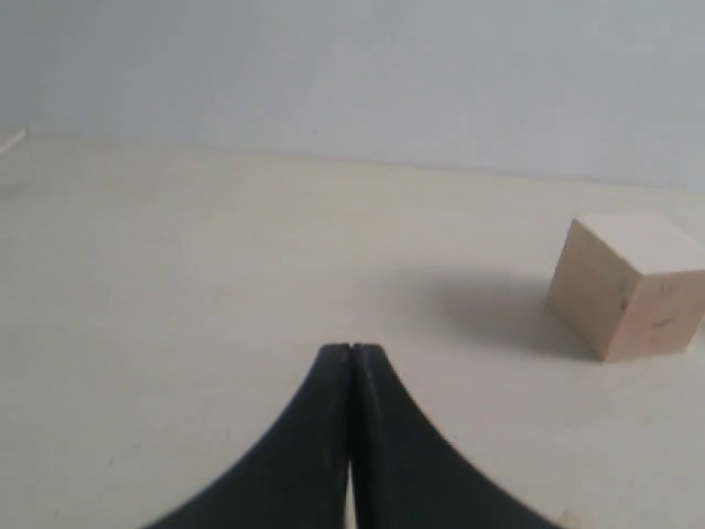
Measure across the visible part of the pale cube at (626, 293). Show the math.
Physical size: about 11.7 cm
Opposite edges: (626, 213), (626, 359)
Apparent size = 359 - 213 = 146 px
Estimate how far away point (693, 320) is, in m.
0.415
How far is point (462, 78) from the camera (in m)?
0.631
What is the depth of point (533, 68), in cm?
62.7
